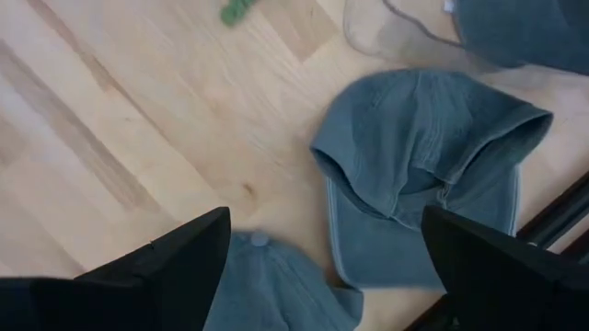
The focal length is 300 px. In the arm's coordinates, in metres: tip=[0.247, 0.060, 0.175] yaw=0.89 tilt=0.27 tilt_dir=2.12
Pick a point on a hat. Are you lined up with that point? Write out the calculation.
Hat: at (426, 138)
Where the gripper would land: (289, 166)
Gap right in the picture ≈ 0.130 m
Gap up in the picture ≈ 0.028 m
Picture right, in the arm's axes = (cos(yaw), sin(yaw)) = (cos(0.89), sin(0.89)) = (0.629, 0.777)
Picture up, in the arm's axes = (-sin(yaw), cos(yaw)) = (-0.777, 0.629)
Move = gap right × picture right + gap up × picture up = 0.130 × (0.629, 0.777) + 0.028 × (-0.777, 0.629) = (0.060, 0.119) m
Target = tip + move = (0.247, 0.060) + (0.060, 0.119) = (0.307, 0.179) m
Distance to move = √(0.060² + 0.119²) = 0.133 m
Lined up (within 0.02 m)? 0.133 ≥ 0.02, so no
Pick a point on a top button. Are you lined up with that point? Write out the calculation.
Top button: at (260, 239)
Where the gripper would land: (289, 166)
Gap right in the picture ≈ -0.027 m
Gap up in the picture ≈ -0.070 m
Picture right, in the arm's axes = (cos(yaw), sin(yaw)) = (cos(0.89), sin(0.89)) = (0.629, 0.777)
Picture up, in the arm's axes = (-sin(yaw), cos(yaw)) = (-0.777, 0.629)
Move = gap right × picture right + gap up × picture up = -0.027 × (0.629, 0.777) + (-0.070) × (-0.777, 0.629) = (0.037, -0.065) m
Target = tip + move = (0.247, 0.060) + (0.037, -0.065) = (0.284, -0.005) m
Distance to move = √(0.037² + (-0.065)²) = 0.075 m
Lined up (within 0.02 m)? 0.075 ≥ 0.02, so no
